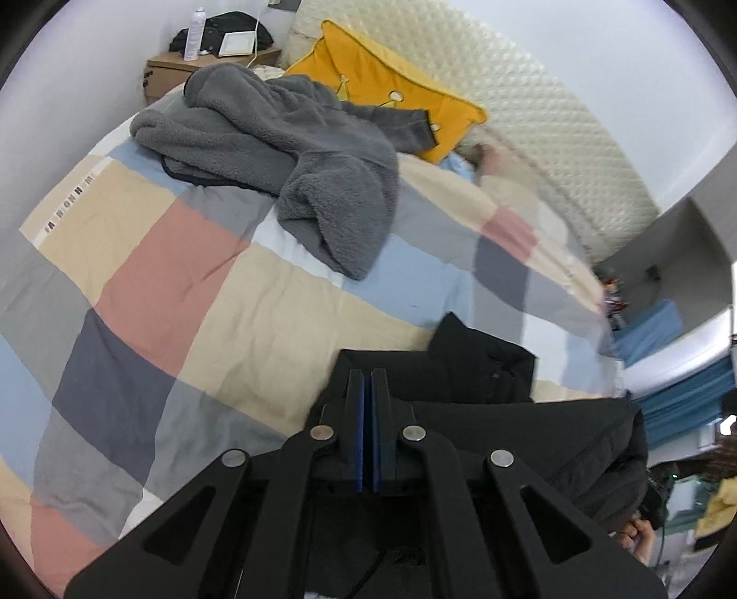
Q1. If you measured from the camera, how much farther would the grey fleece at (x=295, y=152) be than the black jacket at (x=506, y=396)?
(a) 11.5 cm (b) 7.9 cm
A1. (b) 7.9 cm

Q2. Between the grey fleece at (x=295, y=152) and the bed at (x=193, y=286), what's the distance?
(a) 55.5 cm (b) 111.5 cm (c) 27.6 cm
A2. (c) 27.6 cm

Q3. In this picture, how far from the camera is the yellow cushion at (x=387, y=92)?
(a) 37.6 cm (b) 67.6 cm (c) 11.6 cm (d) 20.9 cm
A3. (b) 67.6 cm

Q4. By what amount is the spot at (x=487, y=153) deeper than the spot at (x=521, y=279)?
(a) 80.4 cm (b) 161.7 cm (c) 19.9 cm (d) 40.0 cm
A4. (c) 19.9 cm

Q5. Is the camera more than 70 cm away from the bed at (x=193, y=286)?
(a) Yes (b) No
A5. (b) No

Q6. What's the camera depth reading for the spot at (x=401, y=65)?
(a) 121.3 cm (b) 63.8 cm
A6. (b) 63.8 cm

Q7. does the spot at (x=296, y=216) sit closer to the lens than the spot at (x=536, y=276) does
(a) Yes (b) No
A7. (a) Yes

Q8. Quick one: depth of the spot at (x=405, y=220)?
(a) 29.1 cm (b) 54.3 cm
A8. (b) 54.3 cm

